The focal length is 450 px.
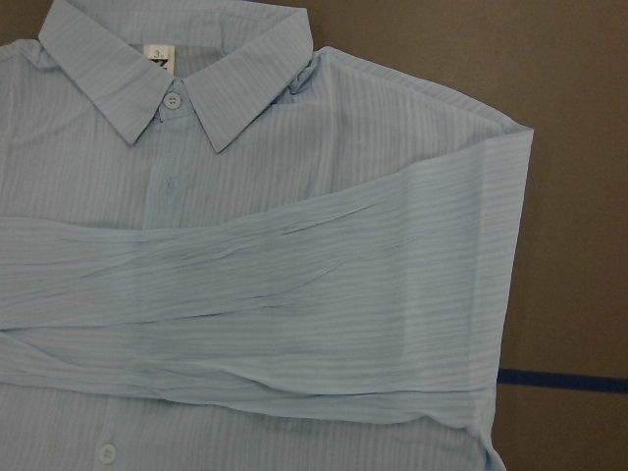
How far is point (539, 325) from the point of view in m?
0.311

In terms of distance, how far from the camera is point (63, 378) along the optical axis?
316mm

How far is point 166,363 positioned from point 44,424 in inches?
3.69

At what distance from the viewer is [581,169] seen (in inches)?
12.79

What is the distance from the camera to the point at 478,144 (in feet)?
1.035

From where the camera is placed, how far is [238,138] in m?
0.339

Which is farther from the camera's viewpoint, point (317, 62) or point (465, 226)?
point (317, 62)

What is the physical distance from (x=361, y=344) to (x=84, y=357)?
194 millimetres

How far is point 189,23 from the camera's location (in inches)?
13.84

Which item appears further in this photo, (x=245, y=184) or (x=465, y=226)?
(x=245, y=184)

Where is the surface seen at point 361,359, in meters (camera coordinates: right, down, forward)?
(0.031, 0.085, 0.305)

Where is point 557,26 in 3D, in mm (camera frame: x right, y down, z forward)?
(183, -156, 341)

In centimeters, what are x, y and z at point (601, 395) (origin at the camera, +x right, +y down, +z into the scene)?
(19.1, 10.8, 30.2)

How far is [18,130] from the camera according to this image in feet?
1.147

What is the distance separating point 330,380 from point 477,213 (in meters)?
0.151

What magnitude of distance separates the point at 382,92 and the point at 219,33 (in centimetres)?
13.4

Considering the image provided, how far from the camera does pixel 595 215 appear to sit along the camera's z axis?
32.0cm

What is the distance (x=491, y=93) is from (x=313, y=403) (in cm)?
25.6

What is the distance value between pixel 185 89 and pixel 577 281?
0.316 m

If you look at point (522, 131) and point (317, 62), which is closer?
point (522, 131)

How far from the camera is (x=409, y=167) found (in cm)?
32.7
